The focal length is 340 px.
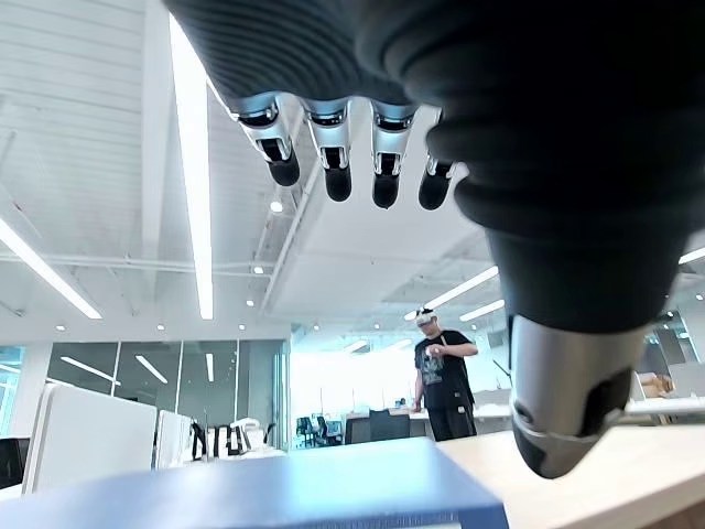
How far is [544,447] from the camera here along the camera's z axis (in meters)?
0.078

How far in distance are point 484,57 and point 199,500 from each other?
0.219 meters

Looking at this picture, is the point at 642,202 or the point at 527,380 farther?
the point at 527,380

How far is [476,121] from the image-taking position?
56 millimetres

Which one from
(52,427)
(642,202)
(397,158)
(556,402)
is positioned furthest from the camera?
(52,427)

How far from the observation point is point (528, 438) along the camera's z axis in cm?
8.0

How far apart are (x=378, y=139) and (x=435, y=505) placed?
15.6 cm

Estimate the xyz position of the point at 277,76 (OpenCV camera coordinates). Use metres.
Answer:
(-0.019, -0.047, 0.078)

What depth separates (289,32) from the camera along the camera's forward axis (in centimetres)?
6.5

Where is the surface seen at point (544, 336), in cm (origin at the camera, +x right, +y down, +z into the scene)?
(3.6, 1.0, 6.7)

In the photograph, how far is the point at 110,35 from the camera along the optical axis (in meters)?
1.878

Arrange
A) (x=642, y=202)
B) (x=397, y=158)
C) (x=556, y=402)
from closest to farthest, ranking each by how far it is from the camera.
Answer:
1. (x=642, y=202)
2. (x=556, y=402)
3. (x=397, y=158)

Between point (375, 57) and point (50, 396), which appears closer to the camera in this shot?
point (375, 57)

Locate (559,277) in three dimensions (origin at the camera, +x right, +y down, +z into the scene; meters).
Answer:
(0.034, -0.001, 0.059)

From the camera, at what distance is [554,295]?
0.062 m

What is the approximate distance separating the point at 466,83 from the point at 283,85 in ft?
0.154

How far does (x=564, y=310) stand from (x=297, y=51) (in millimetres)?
71

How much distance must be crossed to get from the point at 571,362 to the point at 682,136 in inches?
1.56

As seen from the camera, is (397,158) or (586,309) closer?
(586,309)

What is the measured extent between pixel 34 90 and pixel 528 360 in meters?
3.185

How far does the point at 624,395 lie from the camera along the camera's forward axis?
0.225 ft

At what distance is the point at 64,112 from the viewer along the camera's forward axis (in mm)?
2344

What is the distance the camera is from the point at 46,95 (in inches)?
86.24
